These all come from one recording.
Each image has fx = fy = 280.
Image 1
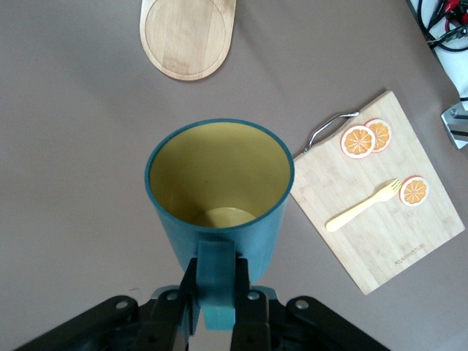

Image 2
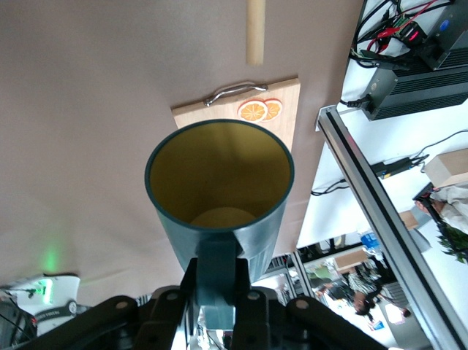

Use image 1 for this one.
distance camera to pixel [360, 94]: 484 mm
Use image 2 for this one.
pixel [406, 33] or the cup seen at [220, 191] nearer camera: the cup seen at [220, 191]
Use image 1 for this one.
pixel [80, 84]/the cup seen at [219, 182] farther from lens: pixel [80, 84]
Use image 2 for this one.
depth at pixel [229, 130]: 182 mm
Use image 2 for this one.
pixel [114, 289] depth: 1384 mm
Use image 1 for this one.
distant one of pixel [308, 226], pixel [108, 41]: pixel [308, 226]
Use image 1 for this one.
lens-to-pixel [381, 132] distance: 485 mm
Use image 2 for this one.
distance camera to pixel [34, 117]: 443 mm
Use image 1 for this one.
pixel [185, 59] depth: 436 mm
